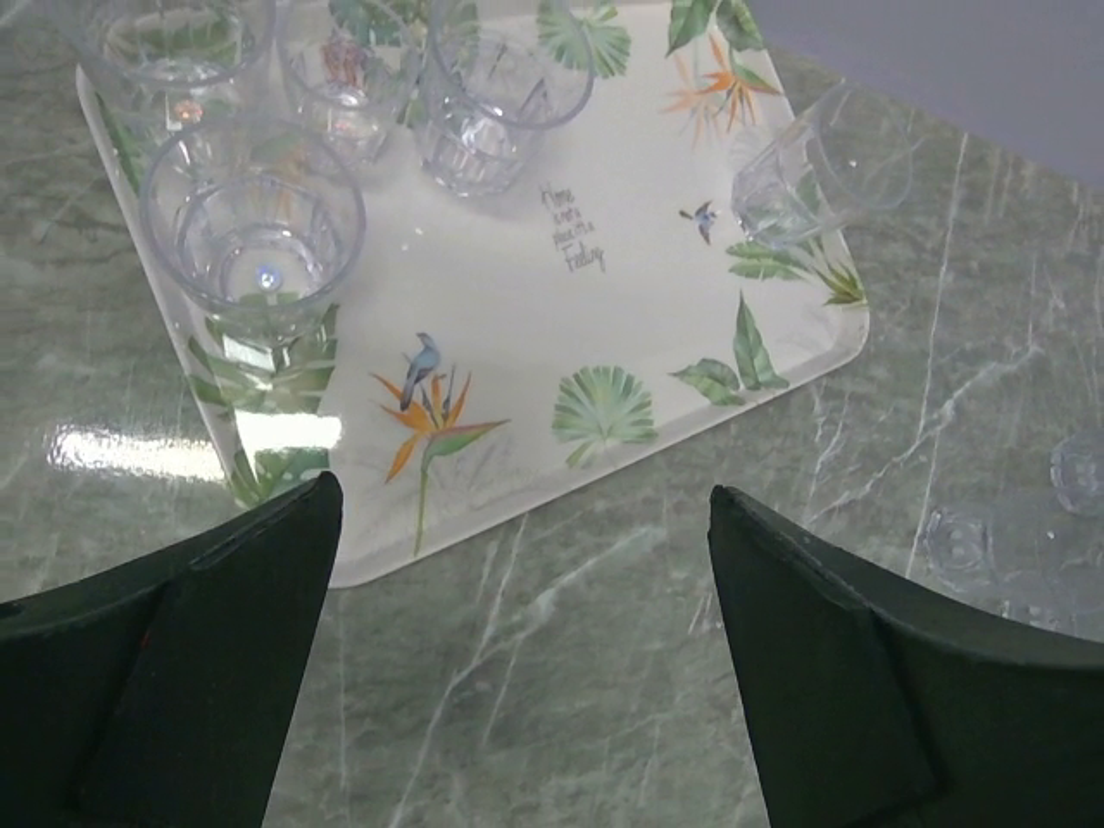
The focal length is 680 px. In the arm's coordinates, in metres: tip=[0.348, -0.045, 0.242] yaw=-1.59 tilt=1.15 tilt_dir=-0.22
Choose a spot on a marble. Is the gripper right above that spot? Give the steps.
Marble: at (535, 677)
Going straight down, the gripper lands at: (367, 541)
Gap right in the image: about 0.097 m
Gap up in the image: about -0.071 m
Image right, in the arm's axes = (cos(yaw), sin(yaw)) = (cos(-1.59), sin(-1.59)) = (-0.019, -1.000)
Image up, in the arm's axes = (-sin(yaw), cos(yaw)) = (1.000, -0.019)
Move = gap right * image right + gap up * image up = 0.097 * (-0.019, -1.000) + (-0.071) * (1.000, -0.019) = (-0.073, -0.096) m
Target = tip + move = (0.348, -0.045) + (-0.073, -0.096) = (0.275, -0.141) m
Length of the move = sqrt((-0.073)^2 + (-0.096)^2) = 0.121 m
Lined up (within 0.02 m)? 0.121 >= 0.02, so no
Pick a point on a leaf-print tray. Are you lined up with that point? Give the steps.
Leaf-print tray: at (549, 332)
Going straight down, the gripper lands at: (367, 541)
Gap right in the image: about 0.097 m
Gap up in the image: about 0.127 m
Image right, in the arm's axes = (cos(yaw), sin(yaw)) = (cos(-1.59), sin(-1.59)) = (-0.019, -1.000)
Image up, in the arm's axes = (-sin(yaw), cos(yaw)) = (1.000, -0.019)
Move = gap right * image right + gap up * image up = 0.097 * (-0.019, -1.000) + 0.127 * (1.000, -0.019) = (0.125, -0.099) m
Target = tip + move = (0.348, -0.045) + (0.125, -0.099) = (0.473, -0.144) m
Length of the move = sqrt(0.125^2 + (-0.099)^2) = 0.159 m
Lined up (within 0.02 m)? 0.159 >= 0.02, so no
